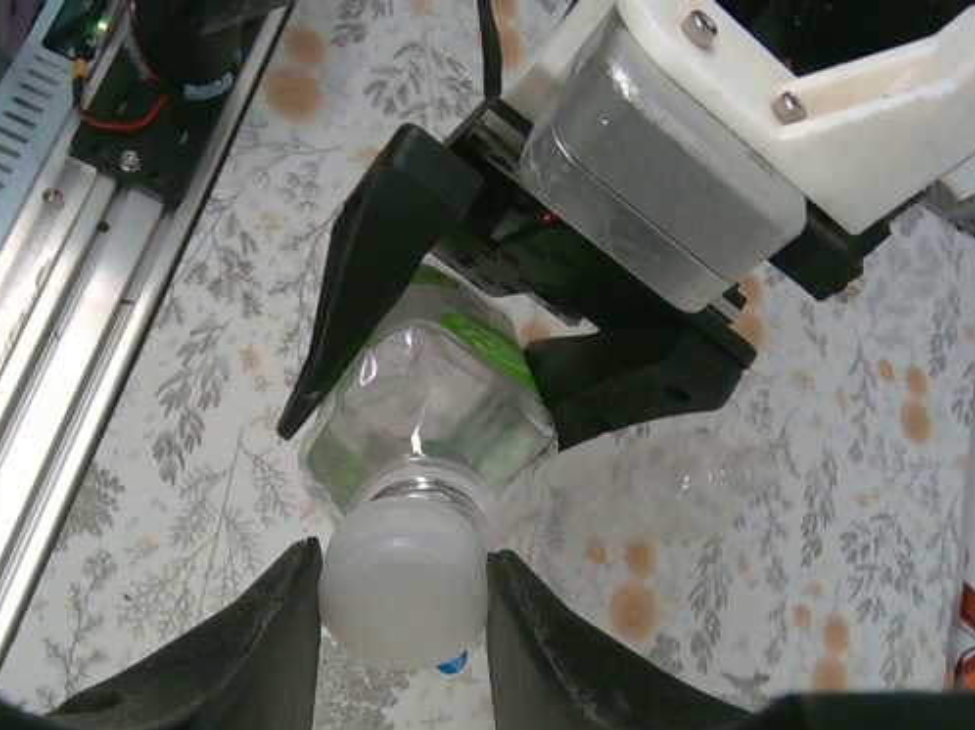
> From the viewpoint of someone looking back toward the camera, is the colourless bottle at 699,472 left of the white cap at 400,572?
yes
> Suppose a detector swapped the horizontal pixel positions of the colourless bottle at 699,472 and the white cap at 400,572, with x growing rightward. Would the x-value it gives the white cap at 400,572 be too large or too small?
too large
